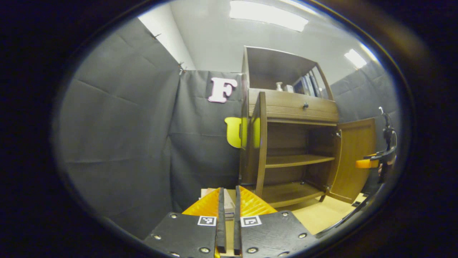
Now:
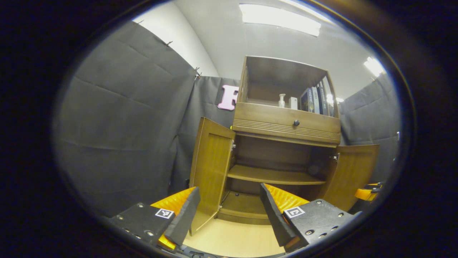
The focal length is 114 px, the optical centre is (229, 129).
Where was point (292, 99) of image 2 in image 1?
[288, 86]
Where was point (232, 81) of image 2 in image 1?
[220, 73]
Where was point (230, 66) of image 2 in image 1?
[213, 60]
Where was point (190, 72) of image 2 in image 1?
[174, 66]
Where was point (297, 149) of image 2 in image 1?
[297, 134]
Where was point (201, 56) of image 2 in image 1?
[181, 51]
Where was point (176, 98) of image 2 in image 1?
[163, 94]
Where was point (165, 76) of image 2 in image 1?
[152, 68]
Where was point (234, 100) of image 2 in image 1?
[225, 92]
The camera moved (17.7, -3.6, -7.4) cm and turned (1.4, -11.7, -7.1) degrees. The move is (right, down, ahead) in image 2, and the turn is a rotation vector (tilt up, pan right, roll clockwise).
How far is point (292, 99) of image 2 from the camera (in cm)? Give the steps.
In image 1: (288, 86)
Lens distortion: too large to triangulate
Depth: about 69.8 cm
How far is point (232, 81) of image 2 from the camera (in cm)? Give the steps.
In image 1: (220, 73)
Lens distortion: too large to triangulate
Depth: about 122.9 cm
